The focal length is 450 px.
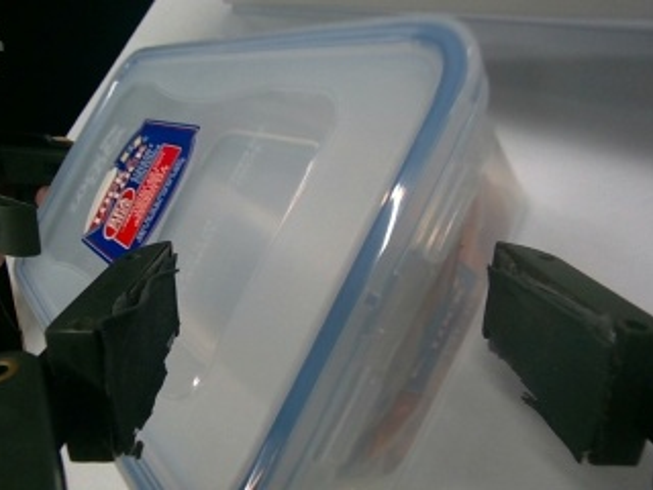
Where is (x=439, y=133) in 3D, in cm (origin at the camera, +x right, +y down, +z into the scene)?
(2.1, -2.1, 8.6)

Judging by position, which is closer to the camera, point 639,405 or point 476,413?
point 639,405

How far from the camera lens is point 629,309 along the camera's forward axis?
0.070 m

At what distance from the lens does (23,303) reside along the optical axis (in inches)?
13.65

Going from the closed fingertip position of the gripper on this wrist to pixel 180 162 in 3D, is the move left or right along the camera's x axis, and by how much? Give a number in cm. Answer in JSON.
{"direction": "left", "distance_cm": 4.6}

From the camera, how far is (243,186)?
11.5 centimetres

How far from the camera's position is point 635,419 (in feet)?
0.224

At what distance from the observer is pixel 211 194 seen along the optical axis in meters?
0.121

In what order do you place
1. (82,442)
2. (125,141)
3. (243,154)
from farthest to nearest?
(125,141)
(243,154)
(82,442)

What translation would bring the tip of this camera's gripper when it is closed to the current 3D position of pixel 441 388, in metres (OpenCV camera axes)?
(0.035, 0.038, 0.026)

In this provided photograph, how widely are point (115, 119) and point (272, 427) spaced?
15.1 centimetres

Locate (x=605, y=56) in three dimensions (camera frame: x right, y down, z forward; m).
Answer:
(0.089, -0.061, 0.149)

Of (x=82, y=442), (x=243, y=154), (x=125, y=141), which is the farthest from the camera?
(x=125, y=141)

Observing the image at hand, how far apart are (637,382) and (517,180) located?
0.312ft

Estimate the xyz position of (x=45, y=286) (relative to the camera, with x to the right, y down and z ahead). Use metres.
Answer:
(-0.108, 0.016, 0.162)

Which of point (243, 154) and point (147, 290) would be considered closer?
point (147, 290)

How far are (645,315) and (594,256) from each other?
0.223 feet

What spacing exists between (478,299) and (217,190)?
3.39 inches

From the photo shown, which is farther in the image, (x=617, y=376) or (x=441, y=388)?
(x=441, y=388)

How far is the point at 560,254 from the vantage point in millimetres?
135

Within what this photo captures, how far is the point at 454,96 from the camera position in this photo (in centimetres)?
8.7

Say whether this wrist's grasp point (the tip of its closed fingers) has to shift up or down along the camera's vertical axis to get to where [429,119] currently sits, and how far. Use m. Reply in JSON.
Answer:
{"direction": "up", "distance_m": 0.031}

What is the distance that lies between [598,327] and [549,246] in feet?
0.247

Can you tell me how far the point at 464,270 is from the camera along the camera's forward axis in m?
0.132

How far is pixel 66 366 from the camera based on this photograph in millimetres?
61

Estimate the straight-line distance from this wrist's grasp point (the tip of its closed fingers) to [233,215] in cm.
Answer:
2.8
